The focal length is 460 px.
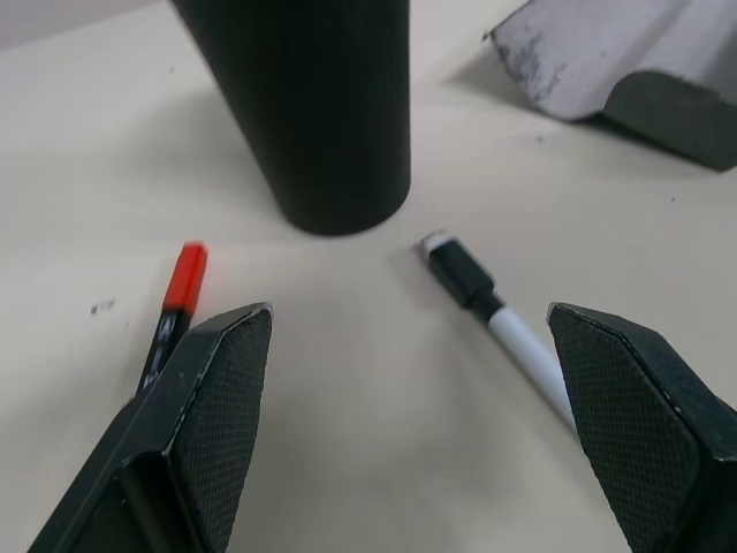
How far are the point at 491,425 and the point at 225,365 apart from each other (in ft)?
0.278

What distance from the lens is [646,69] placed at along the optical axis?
7.28 inches

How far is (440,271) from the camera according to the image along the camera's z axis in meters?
0.165

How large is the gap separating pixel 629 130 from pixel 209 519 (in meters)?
0.225

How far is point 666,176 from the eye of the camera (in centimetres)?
18.5

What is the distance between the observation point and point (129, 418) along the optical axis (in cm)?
6.1

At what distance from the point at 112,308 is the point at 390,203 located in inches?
4.64

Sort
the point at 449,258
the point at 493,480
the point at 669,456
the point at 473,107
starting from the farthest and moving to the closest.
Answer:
the point at 473,107 → the point at 449,258 → the point at 493,480 → the point at 669,456

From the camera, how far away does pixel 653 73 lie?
0.184 m

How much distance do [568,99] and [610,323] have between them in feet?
0.581

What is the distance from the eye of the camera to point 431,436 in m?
0.129

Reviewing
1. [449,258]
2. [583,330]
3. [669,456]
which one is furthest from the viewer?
[449,258]

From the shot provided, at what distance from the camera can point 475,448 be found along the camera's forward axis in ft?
0.409

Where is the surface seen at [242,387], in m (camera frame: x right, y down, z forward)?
(-0.023, 0.020, 0.081)

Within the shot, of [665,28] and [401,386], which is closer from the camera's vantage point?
[401,386]

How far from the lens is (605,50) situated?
23.9cm

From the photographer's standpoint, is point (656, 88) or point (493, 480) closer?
point (493, 480)

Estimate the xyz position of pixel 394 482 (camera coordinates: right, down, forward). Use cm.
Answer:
(0.6, 5.3, 11.8)

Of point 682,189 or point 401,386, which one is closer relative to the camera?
point 401,386

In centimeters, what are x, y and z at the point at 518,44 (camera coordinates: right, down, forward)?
(7.3, -11.5, 22.3)

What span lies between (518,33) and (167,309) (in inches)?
8.10

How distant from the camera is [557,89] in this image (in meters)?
0.225

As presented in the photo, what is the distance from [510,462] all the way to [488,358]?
0.110ft
